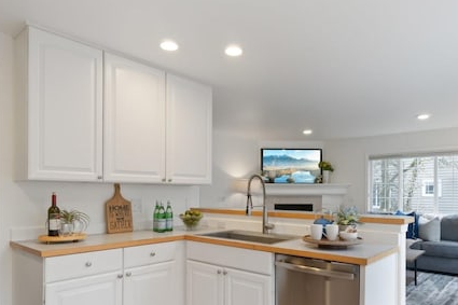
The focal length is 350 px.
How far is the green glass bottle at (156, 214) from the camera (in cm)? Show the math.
Edges: (156, 200), (156, 232)
Real size ≈ 28.0 cm
Size in pixels = 232 - 200 = 32 px
Depth = focal length × real size / size in pixels = 350 × 28.0 / 32 = 306.2 cm
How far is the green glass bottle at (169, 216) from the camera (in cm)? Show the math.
Edges: (169, 201), (169, 231)
Real size ≈ 27.4 cm
Size in pixels = 231 - 201 = 30 px
Depth = focal length × real size / size in pixels = 350 × 27.4 / 30 = 319.7 cm
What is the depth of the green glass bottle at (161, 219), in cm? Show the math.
Edges: (159, 203), (161, 232)
Real size ≈ 26.1 cm
Size in pixels = √((161 - 159)² + (232 - 203)²) = 29 px
Depth = focal length × real size / size in pixels = 350 × 26.1 / 29 = 315.0 cm
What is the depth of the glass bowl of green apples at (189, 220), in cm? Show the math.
Edges: (183, 224), (201, 212)
Real size ≈ 20.6 cm
Size in pixels = √((201 - 183)² + (224 - 212)²) = 22 px
Depth = focal length × real size / size in pixels = 350 × 20.6 / 22 = 327.7 cm
